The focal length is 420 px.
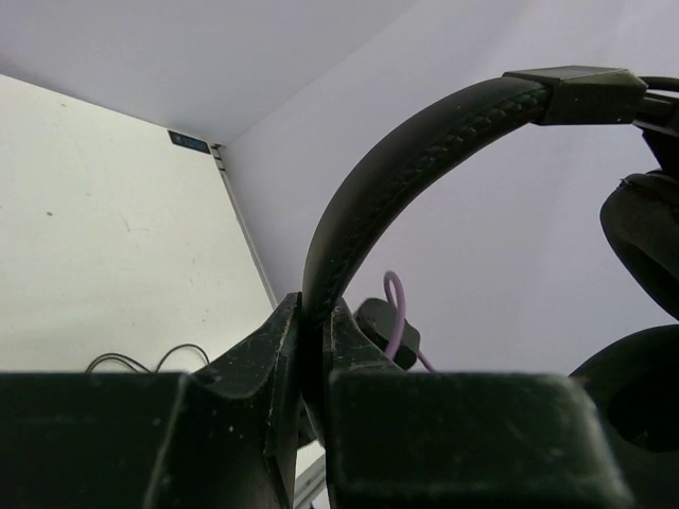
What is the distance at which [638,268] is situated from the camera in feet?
0.422

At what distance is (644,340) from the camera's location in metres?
0.155

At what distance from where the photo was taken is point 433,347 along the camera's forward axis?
782 mm

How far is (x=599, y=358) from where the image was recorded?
159 mm

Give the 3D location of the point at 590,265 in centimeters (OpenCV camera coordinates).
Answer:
(41.7, 1.2, 66.5)

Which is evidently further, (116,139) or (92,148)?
(116,139)

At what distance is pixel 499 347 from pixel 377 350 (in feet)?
2.334

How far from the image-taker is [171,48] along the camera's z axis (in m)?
0.654

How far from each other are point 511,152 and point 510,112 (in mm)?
695

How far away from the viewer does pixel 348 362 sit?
0.086 meters

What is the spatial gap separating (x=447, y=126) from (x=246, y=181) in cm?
90.4

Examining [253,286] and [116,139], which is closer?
[116,139]

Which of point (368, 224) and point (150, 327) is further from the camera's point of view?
point (150, 327)

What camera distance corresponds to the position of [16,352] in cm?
44.1

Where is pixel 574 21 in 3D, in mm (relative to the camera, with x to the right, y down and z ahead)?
(396, -386, 671)

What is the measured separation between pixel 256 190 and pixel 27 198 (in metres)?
0.483

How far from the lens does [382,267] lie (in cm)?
82.2

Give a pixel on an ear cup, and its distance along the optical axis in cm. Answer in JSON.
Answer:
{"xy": [647, 234], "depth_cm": 11.6}
